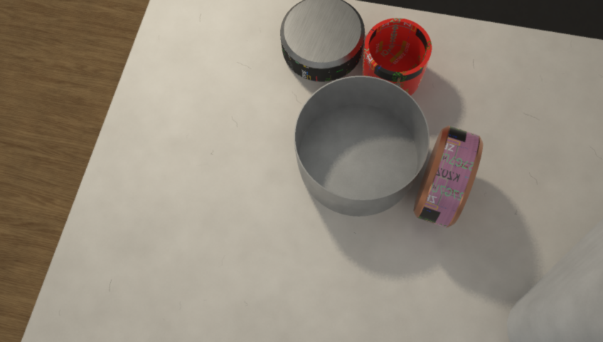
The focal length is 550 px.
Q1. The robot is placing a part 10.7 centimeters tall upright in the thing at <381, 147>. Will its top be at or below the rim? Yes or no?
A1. No.

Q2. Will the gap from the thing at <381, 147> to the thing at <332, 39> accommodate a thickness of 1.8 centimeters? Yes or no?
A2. Yes.

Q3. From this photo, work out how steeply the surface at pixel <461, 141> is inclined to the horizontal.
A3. Approx. 25 degrees.

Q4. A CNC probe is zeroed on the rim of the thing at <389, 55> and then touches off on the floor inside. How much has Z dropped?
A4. Approx. 4.6 centimeters.

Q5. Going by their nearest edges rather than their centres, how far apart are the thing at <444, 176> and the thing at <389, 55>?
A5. Approx. 5.9 centimeters.

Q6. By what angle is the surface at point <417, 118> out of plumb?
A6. Approx. 1 degree.

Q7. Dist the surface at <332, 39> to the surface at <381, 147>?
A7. Approx. 11.7 centimeters.

